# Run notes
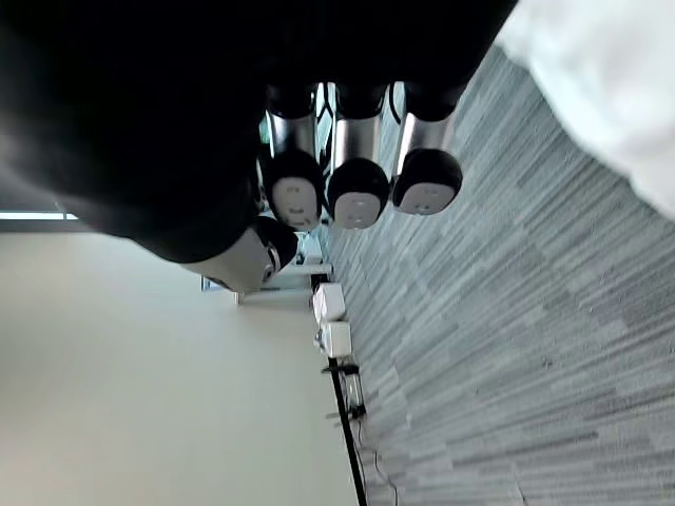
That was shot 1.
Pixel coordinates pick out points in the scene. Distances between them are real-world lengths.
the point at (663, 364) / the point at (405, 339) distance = 1.04 m
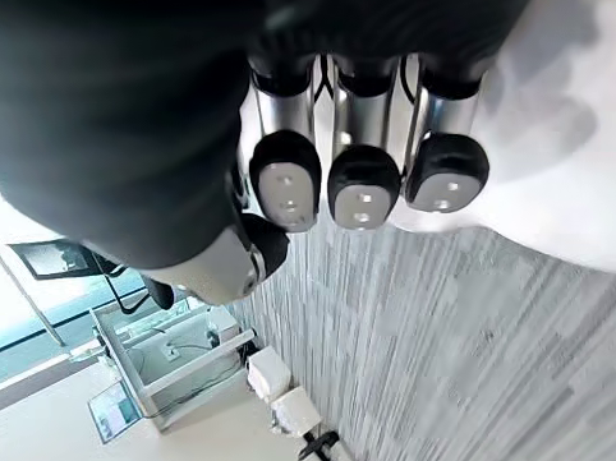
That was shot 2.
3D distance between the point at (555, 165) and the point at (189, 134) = 0.21 m
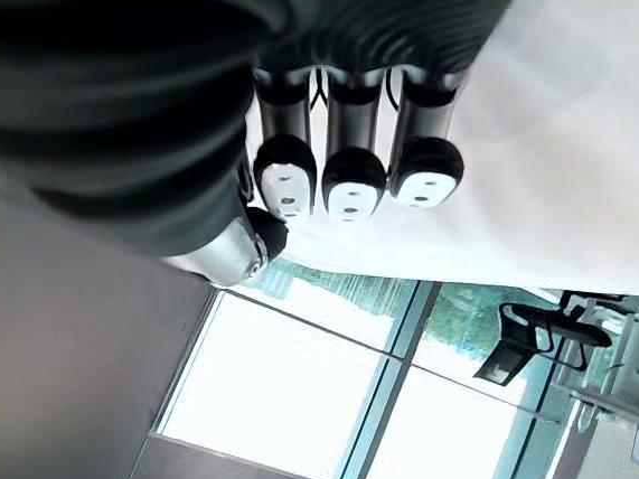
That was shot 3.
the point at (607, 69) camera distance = 0.12 m
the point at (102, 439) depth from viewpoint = 1.65 m
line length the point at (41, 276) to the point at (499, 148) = 1.91 m
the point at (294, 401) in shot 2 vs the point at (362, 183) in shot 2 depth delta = 2.05 m
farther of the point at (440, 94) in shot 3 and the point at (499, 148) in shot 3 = the point at (499, 148) in shot 3
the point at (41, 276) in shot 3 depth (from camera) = 1.51 m
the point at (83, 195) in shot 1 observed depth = 0.07 m
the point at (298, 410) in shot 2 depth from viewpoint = 2.15 m
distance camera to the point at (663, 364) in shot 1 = 0.65 m
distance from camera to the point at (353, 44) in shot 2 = 0.07 m
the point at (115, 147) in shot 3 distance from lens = 0.06 m
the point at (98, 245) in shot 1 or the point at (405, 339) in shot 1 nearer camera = the point at (405, 339) in shot 1
